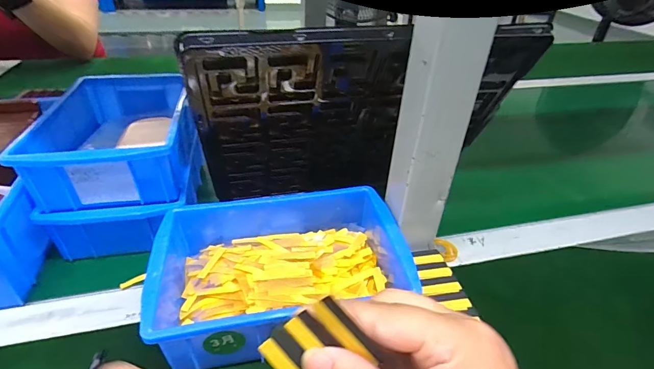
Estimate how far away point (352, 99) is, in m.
0.352
